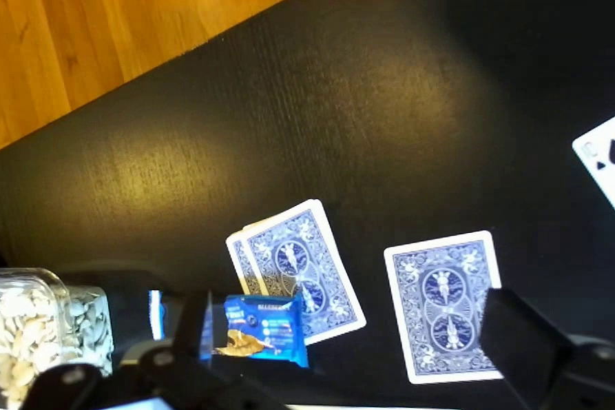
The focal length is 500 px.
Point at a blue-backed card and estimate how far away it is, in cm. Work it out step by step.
Position in the image: (442, 271)
Opposite edges: (437, 239), (462, 380)
Size in pixels = √((462 - 437)² + (380 - 239)²) = 143 px
Real size ≈ 9.0 cm
Depth = focal length × real size / size in pixels = 500 × 9.0 / 143 = 31.5 cm
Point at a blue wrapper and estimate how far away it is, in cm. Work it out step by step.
Position in the image: (265, 329)
Opposite edges: (261, 358), (270, 296)
Size in pixels = √((270 - 261)² + (358 - 296)²) = 63 px
Real size ≈ 4.7 cm
Depth = focal length × real size / size in pixels = 500 × 4.7 / 63 = 37.3 cm
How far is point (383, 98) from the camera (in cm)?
32.5
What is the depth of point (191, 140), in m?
0.390
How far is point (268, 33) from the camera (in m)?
0.356
